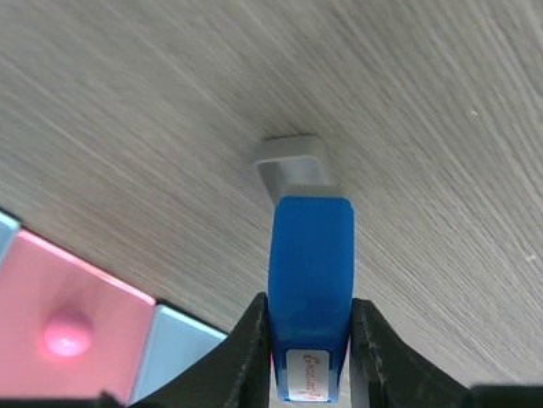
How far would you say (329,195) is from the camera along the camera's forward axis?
140 millimetres

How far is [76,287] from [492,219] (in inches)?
7.02

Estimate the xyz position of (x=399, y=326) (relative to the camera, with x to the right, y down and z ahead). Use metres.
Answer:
(0.064, 0.061, 0.262)

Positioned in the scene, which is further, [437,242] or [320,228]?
[437,242]

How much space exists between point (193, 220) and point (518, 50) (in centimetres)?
13.3

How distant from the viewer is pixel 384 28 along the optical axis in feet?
0.457

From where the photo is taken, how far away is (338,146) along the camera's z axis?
174mm

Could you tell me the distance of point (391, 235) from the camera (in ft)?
0.676

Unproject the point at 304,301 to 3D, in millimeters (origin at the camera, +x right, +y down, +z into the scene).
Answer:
(8, 23, 125)

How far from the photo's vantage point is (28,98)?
180 mm

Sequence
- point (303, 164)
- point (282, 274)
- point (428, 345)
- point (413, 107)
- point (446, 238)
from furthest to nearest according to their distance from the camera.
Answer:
point (428, 345)
point (446, 238)
point (303, 164)
point (413, 107)
point (282, 274)

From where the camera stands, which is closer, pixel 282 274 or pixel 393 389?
pixel 393 389

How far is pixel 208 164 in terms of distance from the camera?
19.1cm

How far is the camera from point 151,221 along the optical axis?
22.3cm

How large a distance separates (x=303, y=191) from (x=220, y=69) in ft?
0.144

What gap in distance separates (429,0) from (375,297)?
14.5cm

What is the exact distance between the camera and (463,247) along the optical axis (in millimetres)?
205
